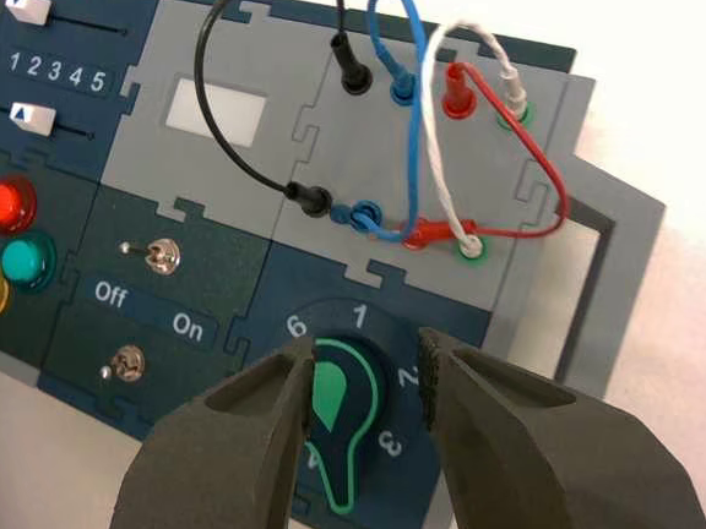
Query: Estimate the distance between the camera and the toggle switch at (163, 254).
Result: 239 millimeters.
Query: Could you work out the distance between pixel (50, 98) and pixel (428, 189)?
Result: 205 millimeters.
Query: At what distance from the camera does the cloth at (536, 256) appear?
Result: I can't tell, because I don't see any cloth.
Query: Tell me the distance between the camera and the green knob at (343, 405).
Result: 196 millimeters.
